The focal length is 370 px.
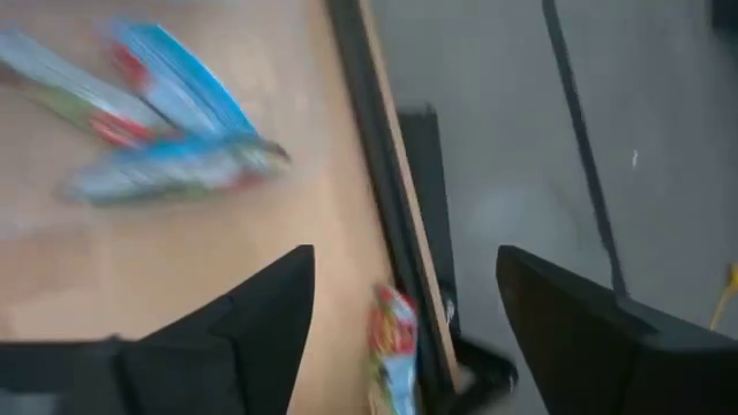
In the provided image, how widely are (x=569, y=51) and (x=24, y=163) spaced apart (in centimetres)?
182.7

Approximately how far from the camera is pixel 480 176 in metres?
1.37

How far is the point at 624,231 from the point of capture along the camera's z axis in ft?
5.28

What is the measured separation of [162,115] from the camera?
233 mm

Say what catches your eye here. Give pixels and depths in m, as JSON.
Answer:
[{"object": "loose bar", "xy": [392, 345], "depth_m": 0.277}]

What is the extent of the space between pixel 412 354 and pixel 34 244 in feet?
0.85

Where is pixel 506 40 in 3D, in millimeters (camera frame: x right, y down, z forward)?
(547, -647, 1458)

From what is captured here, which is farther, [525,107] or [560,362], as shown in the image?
[525,107]

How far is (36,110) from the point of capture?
231mm

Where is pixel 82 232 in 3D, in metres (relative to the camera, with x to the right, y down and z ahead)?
(-0.182, 0.017, 0.236)

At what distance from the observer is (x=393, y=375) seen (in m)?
0.28

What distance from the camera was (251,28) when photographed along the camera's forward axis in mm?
278

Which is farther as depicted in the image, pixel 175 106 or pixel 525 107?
pixel 525 107

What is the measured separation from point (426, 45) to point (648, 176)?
1211 millimetres

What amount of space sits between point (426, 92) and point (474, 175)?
346mm

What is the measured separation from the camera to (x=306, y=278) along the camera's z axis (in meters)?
0.10

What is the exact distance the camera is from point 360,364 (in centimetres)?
29.2
